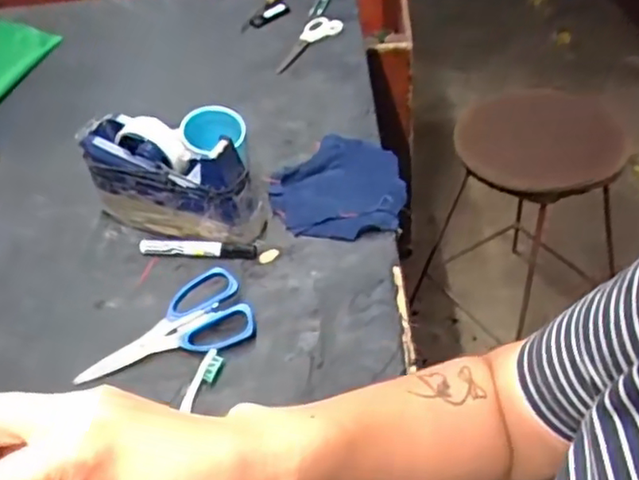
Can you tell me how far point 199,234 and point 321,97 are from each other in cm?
31.4

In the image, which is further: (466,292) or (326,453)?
(466,292)

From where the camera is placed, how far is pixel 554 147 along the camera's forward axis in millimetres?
1564

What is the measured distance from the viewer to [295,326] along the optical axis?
62.5cm

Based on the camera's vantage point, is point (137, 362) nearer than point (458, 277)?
Yes

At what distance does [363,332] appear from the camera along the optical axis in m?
0.610

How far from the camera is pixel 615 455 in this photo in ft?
0.870

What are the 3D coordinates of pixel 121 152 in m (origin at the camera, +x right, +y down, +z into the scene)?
(-0.218, -0.097, 0.694)

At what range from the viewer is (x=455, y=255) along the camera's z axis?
157.8 cm

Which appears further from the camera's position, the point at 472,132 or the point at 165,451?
the point at 472,132

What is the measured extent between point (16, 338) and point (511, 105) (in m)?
1.178

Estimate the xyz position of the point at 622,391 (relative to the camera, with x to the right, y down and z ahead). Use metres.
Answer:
(0.128, 0.064, 0.266)

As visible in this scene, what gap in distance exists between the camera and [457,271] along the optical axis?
1.627 metres

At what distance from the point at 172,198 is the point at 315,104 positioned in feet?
0.960

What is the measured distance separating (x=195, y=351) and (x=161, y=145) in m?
0.233

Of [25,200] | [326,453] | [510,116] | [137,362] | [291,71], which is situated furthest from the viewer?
[510,116]

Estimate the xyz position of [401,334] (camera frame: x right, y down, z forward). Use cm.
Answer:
(7.9, 9.1, 60.6)

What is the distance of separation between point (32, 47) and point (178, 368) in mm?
794

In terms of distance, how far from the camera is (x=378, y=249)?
27.10 inches

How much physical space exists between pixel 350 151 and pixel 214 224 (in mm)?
207

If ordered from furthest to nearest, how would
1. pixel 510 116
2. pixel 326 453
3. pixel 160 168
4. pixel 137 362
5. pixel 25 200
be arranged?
pixel 510 116
pixel 25 200
pixel 160 168
pixel 137 362
pixel 326 453

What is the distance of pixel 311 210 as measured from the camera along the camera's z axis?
0.731 metres

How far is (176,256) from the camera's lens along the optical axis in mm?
712
